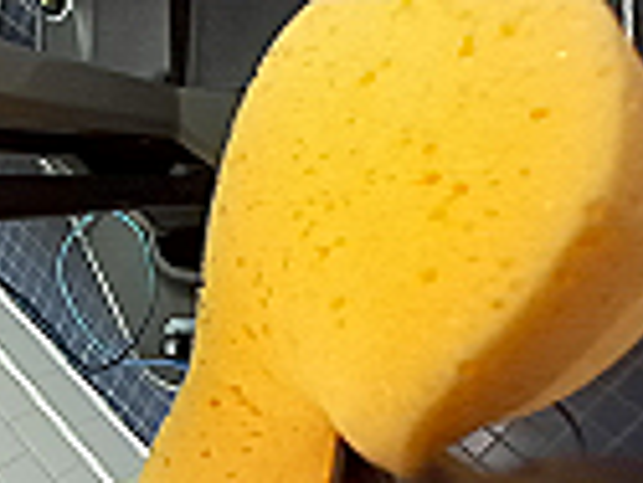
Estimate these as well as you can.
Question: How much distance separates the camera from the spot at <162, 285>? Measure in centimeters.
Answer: Roughly 50.8 cm.

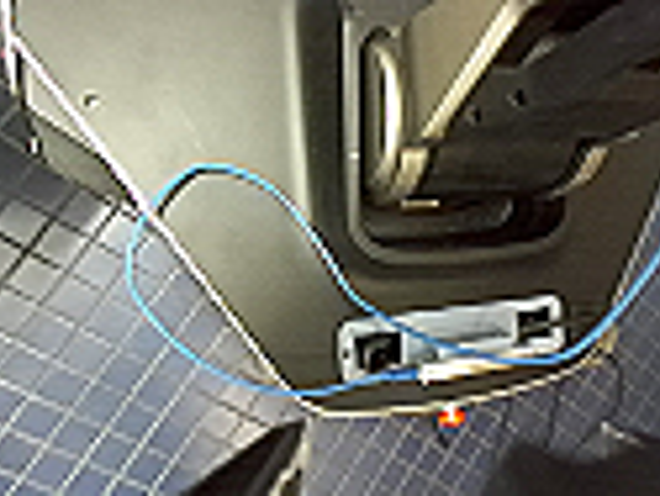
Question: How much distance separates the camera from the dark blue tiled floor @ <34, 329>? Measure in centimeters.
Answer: Roughly 62.9 cm.

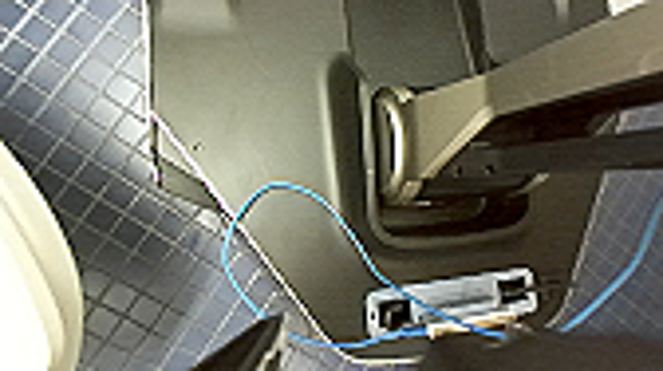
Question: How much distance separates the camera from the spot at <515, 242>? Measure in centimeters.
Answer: Roughly 43.9 cm.

